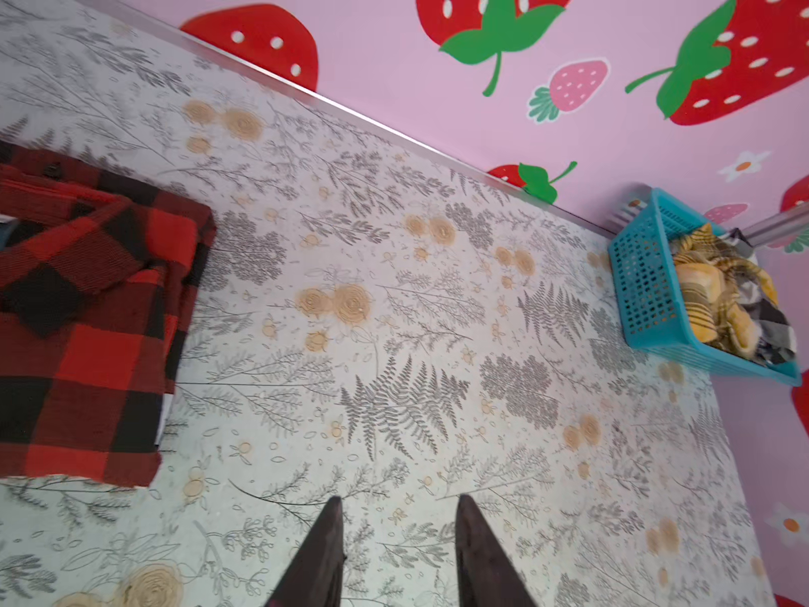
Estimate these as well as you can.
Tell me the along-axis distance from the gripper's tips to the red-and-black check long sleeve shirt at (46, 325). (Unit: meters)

0.132

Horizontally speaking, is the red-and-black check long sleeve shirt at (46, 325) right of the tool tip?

No

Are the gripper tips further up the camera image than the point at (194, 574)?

Yes

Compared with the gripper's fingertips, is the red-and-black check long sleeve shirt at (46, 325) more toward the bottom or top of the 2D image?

Top

